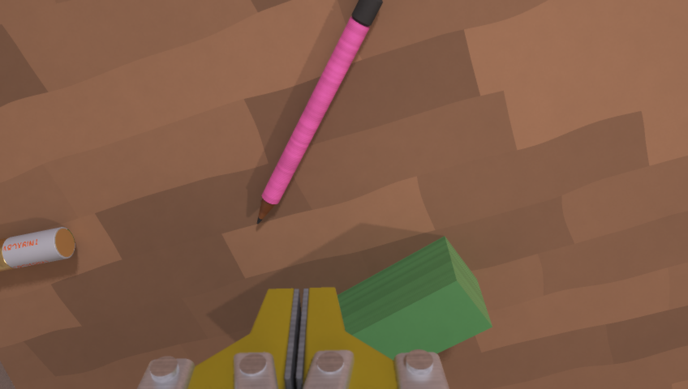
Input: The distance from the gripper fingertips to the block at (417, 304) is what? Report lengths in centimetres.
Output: 11.0 centimeters.
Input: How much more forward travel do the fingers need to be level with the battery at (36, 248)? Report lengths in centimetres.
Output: 10.3 centimeters.
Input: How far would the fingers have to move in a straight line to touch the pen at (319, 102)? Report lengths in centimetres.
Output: 10.7 centimeters.
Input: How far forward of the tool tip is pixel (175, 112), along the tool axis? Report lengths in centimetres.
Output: 11.5 centimeters.
